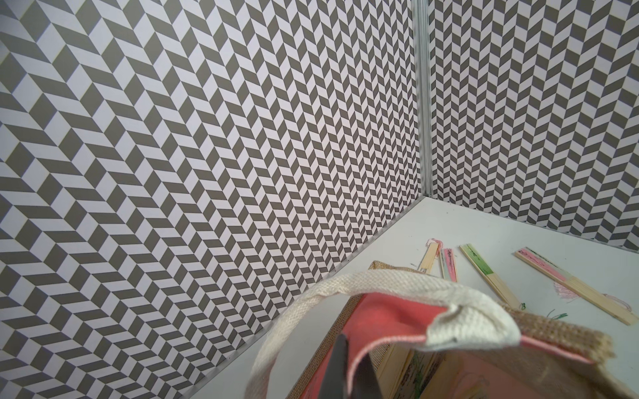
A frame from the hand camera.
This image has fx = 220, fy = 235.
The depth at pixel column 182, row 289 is 0.43 m.
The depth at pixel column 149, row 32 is 0.32 m.
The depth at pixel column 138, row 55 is 0.32 m.
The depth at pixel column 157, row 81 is 0.34 m.
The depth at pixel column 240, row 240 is 0.48 m.
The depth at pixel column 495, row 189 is 0.72 m.
